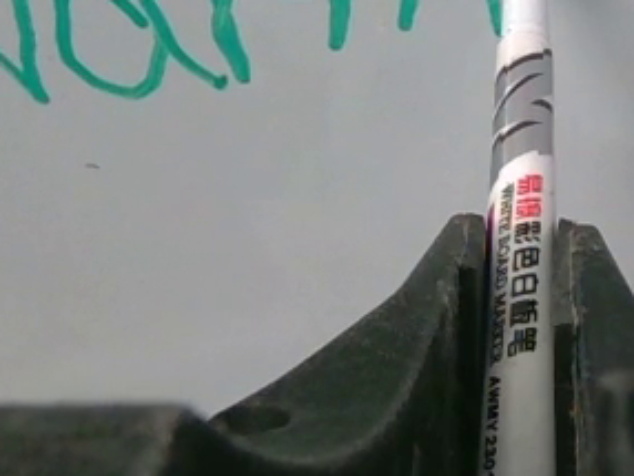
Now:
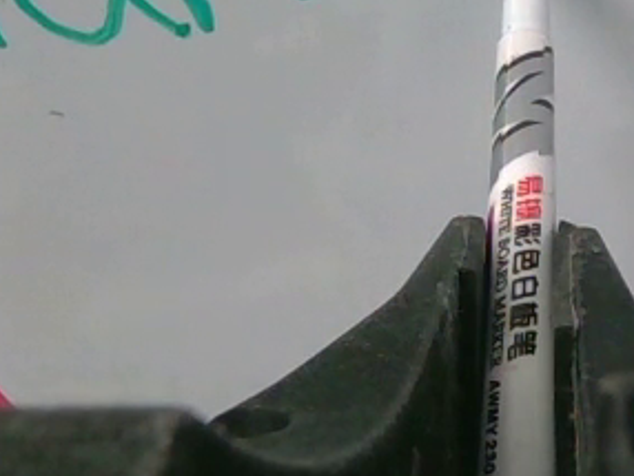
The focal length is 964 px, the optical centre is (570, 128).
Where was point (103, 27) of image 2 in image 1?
[144, 81]
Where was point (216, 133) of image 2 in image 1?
[245, 181]
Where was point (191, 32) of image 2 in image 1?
[228, 83]
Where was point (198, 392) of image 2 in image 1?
hidden
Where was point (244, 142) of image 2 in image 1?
[272, 189]
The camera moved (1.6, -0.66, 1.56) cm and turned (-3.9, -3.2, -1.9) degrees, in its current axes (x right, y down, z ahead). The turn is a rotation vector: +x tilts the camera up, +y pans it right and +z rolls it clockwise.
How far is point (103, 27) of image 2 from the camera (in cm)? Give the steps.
Same point in image 1: (144, 81)
Lens distortion: small
Corrected for the turn = (144, 81) rotated by (3.9, 3.2, 1.9) degrees = (207, 4)
Disparity in x = 207 - 103 = 104 px
Pixels from centre = 207 - 570 = -363 px
Depth = (focal length * move right - pixels from centre * move ahead) / disparity = (964 * 1.6 - (-363) * 1.56) / 104 = (1542.4 - (-566.28)) / 104 = 2108.68 / 104 = 20.3 cm
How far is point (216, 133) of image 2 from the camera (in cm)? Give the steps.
Same point in image 1: (245, 181)
Lens distortion: small
Corrected for the turn = (245, 181) rotated by (3.9, 3.2, 1.9) degrees = (304, 105)
Disparity in x = 304 - 216 = 88 px
Pixels from centre = 304 - 570 = -266 px
Depth = (focal length * move right - pixels from centre * move ahead) / disparity = (964 * 1.6 - (-266) * 1.56) / 88 = (1542.4 - (-414.96)) / 88 = 1957.36 / 88 = 22.2 cm
